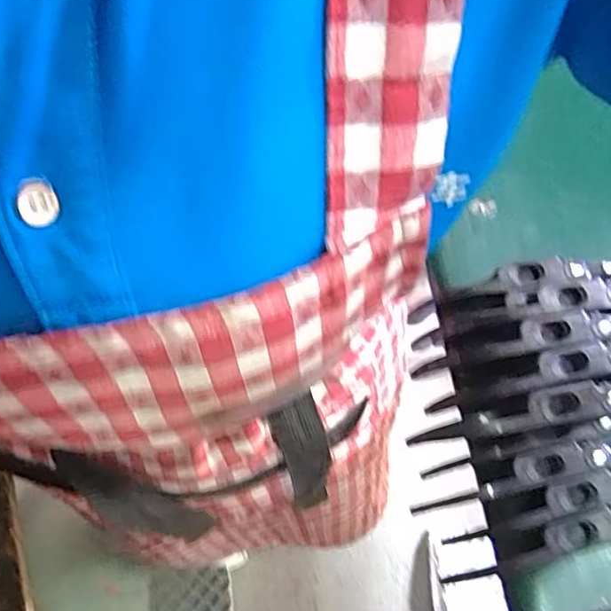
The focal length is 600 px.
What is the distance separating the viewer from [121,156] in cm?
16.4

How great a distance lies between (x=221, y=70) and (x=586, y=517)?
0.42 m

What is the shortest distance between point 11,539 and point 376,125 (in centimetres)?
50.2

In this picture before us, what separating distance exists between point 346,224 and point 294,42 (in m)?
0.05

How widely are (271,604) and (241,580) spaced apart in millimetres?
80

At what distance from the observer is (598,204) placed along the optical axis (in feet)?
1.84

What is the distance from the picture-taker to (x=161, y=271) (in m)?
0.18

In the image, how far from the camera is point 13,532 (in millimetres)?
515

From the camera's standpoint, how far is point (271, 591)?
1.14 meters

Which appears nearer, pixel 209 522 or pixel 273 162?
pixel 273 162

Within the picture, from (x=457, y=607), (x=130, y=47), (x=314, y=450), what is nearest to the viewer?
(x=130, y=47)

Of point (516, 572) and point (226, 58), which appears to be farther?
point (516, 572)

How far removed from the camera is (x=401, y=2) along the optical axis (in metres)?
0.16

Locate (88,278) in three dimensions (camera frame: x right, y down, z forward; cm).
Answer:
(-6.1, -0.6, 17.9)

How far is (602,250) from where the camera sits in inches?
21.74

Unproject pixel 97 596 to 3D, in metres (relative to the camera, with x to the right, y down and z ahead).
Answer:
(-0.411, 0.579, 1.155)

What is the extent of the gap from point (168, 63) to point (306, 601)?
1164 mm

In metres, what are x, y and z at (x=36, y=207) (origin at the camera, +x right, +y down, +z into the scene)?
(-0.068, -0.024, 0.166)

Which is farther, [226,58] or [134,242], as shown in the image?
[134,242]

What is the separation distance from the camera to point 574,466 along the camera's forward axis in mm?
442

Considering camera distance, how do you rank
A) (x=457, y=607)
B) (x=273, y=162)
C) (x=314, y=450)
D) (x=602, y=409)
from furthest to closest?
(x=457, y=607) > (x=602, y=409) > (x=314, y=450) > (x=273, y=162)

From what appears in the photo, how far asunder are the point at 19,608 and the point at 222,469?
26.4 cm

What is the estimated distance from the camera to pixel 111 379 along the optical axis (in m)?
0.20
